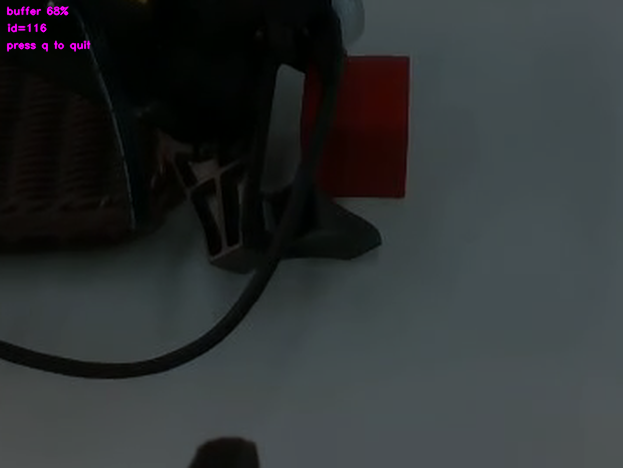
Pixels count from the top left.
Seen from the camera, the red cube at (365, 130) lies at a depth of 47.2 centimetres.
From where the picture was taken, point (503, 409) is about 43.2 centimetres away.
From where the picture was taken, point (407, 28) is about 58.8 centimetres away.
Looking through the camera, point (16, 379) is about 45.0 centimetres away.
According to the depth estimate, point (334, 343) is 45.6 centimetres from the camera.
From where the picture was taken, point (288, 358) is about 45.2 centimetres away.
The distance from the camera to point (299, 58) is 38.4 centimetres.
